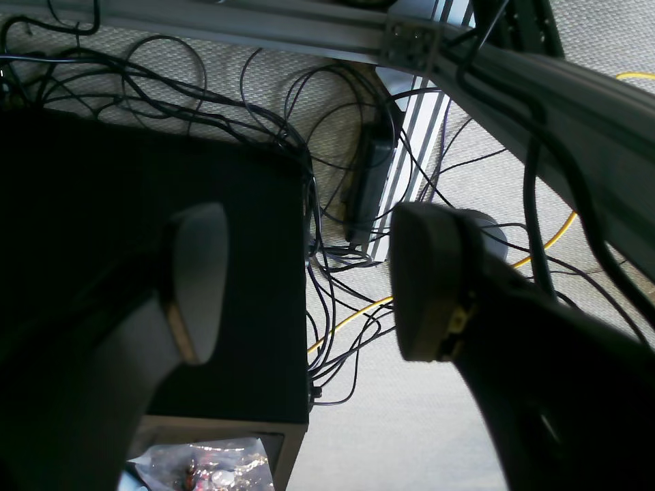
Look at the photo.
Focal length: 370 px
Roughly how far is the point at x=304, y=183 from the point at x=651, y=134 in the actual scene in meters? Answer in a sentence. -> The straight-line distance between the point at x=304, y=183 and the point at x=651, y=134 is 0.423 meters.
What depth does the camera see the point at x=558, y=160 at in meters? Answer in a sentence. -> From the look of it, the point at x=558, y=160 is 0.217 meters from the camera.
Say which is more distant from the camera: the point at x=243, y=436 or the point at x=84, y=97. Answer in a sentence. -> Between the point at x=243, y=436 and the point at x=84, y=97, the one lying at greater depth is the point at x=84, y=97.
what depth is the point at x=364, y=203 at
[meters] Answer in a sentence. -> The z-distance from the camera to the point at x=364, y=203 is 0.673 meters.
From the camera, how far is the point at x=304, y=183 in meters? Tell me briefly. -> The camera depth at the point at x=304, y=183 is 0.563 meters.
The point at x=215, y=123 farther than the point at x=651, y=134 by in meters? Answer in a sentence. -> The distance from the camera to the point at x=215, y=123 minus the distance to the point at x=651, y=134 comes out to 0.412 meters.
